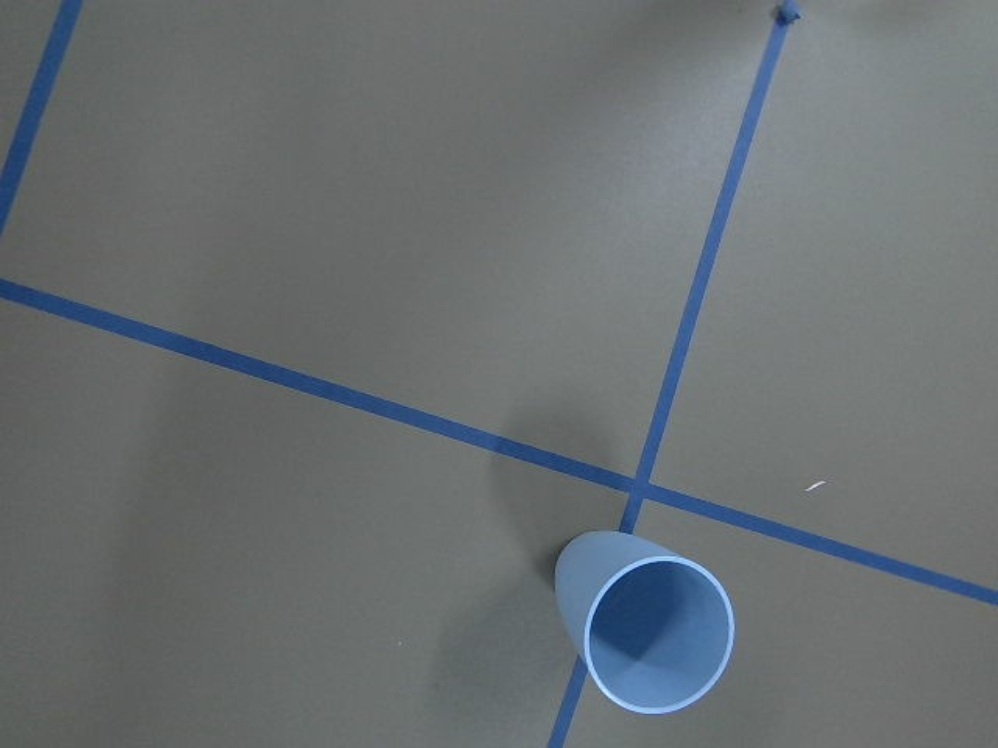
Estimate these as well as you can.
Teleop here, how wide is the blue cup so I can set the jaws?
7.7 cm
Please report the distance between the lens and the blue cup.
43.0 cm
